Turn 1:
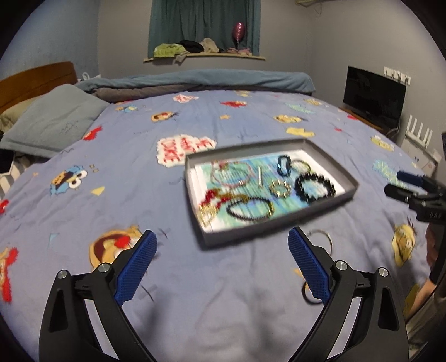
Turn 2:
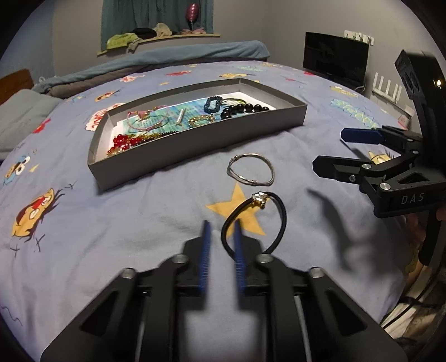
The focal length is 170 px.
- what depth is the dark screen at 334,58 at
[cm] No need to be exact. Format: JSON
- {"result_cm": 98}
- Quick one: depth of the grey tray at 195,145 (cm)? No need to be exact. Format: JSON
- {"result_cm": 17}
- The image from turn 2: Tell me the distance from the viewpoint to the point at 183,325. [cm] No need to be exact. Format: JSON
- {"result_cm": 7}
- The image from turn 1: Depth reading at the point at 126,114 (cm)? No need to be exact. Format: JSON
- {"result_cm": 65}
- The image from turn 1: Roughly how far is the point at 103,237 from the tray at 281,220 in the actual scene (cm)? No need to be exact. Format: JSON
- {"result_cm": 26}
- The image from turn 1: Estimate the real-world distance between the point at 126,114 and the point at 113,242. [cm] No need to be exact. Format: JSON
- {"result_cm": 67}
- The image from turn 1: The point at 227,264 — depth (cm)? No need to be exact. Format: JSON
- {"result_cm": 19}
